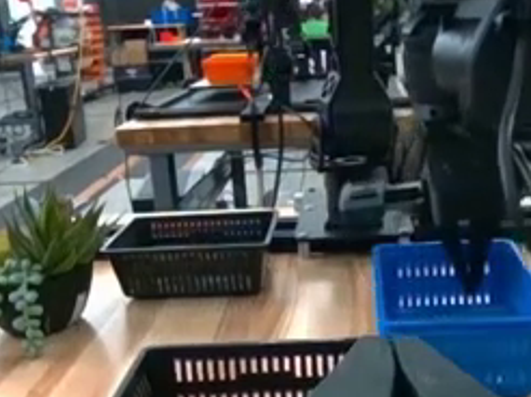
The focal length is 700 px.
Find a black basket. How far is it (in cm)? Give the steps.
Location: (186, 255)
Edges: (109, 257), (264, 252)
Size in the image = √((264 − 109)² + (257 − 252)²) = 155 px
Physical size ≈ 14.1 cm
Depth = focal length × physical size / size in the image = 700 × 14.1 / 155 = 63.7 cm
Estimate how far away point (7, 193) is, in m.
4.210
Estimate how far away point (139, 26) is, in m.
4.338
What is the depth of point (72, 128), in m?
4.709
